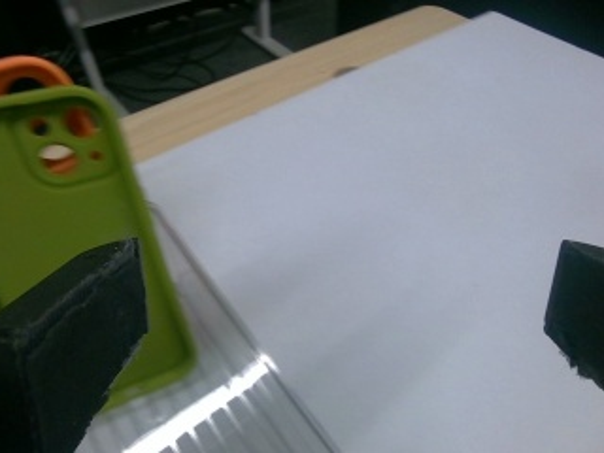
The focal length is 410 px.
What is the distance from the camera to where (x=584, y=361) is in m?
0.078

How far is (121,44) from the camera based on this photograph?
185.4cm

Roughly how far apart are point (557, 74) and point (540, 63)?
0.025 m

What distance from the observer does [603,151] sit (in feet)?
1.196

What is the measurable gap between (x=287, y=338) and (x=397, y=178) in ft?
0.540

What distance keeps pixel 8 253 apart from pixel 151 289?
61 mm

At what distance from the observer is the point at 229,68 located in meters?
1.760

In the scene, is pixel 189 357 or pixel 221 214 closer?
pixel 189 357

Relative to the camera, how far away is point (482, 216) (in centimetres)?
31.2

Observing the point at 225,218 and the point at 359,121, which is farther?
the point at 359,121

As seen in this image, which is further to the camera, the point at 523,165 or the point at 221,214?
the point at 523,165

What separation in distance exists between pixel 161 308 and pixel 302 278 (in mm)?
97

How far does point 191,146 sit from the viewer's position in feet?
1.165

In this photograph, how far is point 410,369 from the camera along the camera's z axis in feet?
0.770

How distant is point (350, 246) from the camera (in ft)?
0.952

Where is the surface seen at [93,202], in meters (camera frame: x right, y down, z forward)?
(-0.090, -0.010, 0.179)

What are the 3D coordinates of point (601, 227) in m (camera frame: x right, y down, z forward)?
(0.229, 0.001, 0.307)
